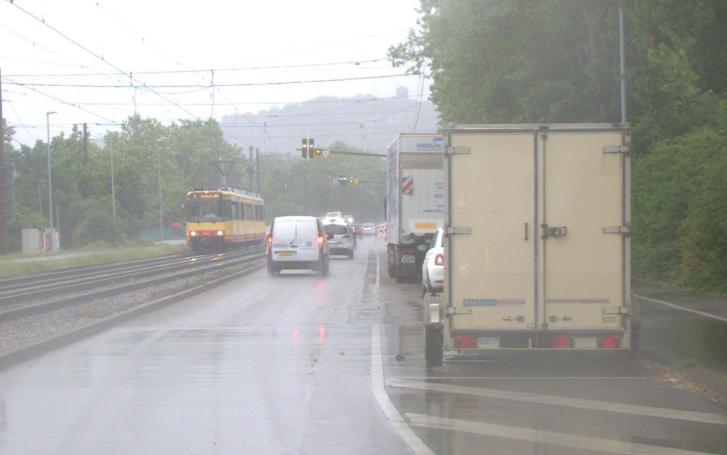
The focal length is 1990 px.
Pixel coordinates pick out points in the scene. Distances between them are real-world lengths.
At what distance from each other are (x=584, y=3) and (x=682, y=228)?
23.1 m

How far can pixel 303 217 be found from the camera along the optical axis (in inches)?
2320

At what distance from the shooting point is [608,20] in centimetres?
6066

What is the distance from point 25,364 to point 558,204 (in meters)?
5.76

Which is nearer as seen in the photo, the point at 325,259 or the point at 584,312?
the point at 584,312

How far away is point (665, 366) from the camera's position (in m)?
20.6

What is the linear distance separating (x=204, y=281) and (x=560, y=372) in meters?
24.8

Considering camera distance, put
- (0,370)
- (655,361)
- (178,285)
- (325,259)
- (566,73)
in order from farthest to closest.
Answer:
(566,73)
(325,259)
(178,285)
(655,361)
(0,370)

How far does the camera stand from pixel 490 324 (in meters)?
20.6

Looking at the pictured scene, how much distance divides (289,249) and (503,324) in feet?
125

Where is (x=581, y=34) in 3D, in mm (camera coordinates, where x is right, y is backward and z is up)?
(6778, -62462, 5973)

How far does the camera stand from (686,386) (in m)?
18.3

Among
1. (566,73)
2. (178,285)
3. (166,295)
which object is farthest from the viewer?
(566,73)

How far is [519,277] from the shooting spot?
20607mm

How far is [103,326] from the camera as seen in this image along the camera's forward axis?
1085 inches

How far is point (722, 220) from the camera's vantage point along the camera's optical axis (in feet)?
119

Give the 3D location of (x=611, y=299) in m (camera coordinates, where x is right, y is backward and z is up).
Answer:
(2.54, -20.55, -0.74)

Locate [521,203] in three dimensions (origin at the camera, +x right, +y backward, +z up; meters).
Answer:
(1.62, -20.56, 0.24)

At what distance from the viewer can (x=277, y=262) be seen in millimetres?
58767

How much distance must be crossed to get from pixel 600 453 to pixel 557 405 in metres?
0.66

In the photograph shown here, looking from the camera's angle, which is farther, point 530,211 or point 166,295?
point 166,295

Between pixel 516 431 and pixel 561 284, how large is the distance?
5.14 feet

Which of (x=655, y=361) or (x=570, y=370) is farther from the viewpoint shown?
(x=655, y=361)
